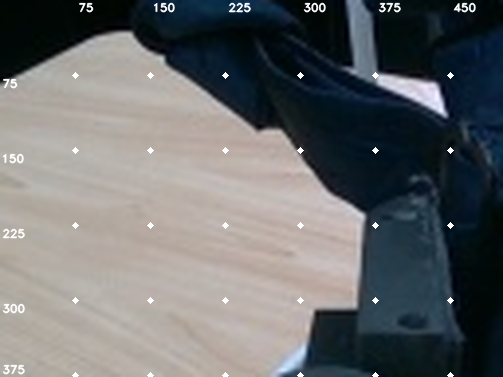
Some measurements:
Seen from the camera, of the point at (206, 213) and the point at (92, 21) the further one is the point at (92, 21).
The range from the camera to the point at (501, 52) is 12.2 centimetres.
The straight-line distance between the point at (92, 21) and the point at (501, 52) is 141.0 centimetres.
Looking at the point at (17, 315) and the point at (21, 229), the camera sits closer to the point at (17, 315).
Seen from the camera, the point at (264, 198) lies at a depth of 44.9 centimetres.
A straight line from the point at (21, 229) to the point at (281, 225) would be 13.4 centimetres long.
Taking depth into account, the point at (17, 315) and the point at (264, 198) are 12.9 centimetres apart.
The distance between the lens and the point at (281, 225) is 42.3 centimetres.
